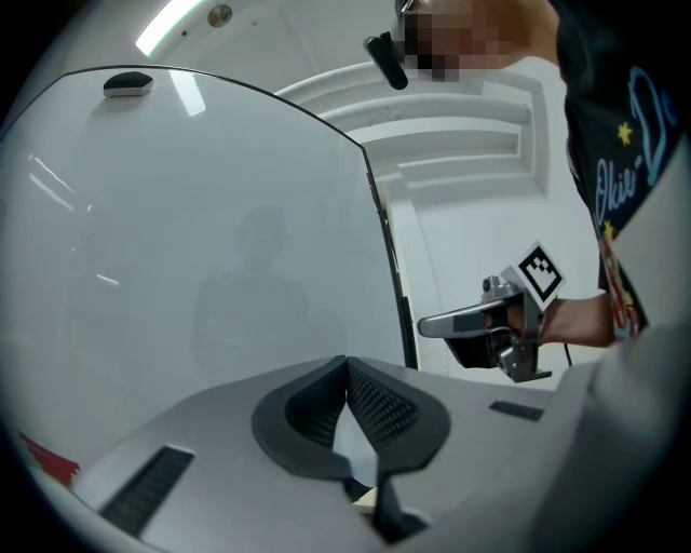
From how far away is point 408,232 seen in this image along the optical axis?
71.0 cm

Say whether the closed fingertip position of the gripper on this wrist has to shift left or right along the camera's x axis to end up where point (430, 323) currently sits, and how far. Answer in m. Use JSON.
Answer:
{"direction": "right", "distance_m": 0.096}

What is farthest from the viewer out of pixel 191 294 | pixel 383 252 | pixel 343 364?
pixel 383 252

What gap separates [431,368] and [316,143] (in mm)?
858

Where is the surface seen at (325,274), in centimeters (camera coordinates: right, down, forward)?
(-3.0, -0.1, 26.7)

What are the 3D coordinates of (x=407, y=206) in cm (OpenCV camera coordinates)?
(31.4, -34.1, 74.0)

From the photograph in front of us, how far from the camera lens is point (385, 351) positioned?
30.6 cm

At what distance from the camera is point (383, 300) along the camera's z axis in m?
0.346

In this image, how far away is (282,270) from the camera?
221 millimetres

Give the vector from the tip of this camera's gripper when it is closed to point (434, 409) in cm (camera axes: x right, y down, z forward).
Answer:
(2.4, -0.6, -6.6)

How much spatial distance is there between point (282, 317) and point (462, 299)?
2.344 ft

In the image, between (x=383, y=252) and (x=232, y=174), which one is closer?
(x=232, y=174)

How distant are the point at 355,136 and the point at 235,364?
1.101m

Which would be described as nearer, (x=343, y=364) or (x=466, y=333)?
(x=343, y=364)

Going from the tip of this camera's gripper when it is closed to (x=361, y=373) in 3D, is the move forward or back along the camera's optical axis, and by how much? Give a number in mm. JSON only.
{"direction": "back", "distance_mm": 21}

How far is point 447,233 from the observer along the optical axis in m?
0.688

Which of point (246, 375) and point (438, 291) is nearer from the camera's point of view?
point (246, 375)

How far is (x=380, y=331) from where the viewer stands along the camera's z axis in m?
0.314

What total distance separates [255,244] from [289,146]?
263 millimetres

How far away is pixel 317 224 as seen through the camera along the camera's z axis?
28.8cm

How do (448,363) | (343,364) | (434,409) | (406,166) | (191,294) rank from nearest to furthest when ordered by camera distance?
1. (434,409)
2. (343,364)
3. (191,294)
4. (448,363)
5. (406,166)

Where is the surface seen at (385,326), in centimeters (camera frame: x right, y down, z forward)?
(8.8, 10.7, 32.8)

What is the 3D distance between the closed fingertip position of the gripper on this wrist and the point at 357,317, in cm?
17.8

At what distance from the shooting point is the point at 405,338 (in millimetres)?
358

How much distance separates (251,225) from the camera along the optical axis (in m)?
0.207

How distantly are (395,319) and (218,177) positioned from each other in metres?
0.427

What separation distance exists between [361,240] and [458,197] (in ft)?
2.458
